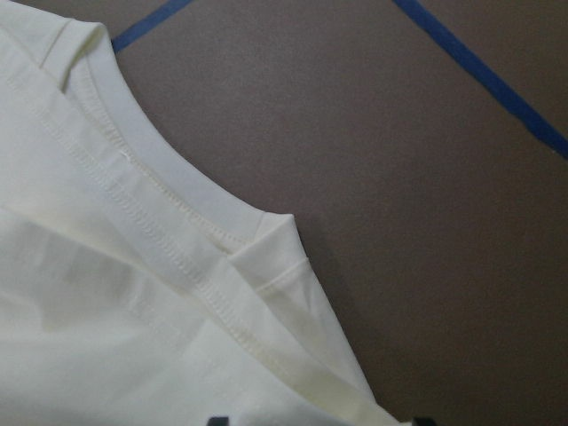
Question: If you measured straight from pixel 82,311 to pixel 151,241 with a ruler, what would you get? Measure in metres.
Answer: roughly 0.046 metres

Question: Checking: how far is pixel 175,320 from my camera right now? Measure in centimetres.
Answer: That's 19.0 centimetres.

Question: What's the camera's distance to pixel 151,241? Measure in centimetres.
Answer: I'd say 20.4 centimetres.

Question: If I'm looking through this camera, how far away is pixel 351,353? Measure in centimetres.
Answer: 18.2 centimetres, roughly.

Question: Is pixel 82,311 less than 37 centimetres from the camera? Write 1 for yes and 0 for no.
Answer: 1

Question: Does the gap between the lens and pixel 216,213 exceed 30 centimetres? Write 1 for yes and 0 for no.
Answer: 0

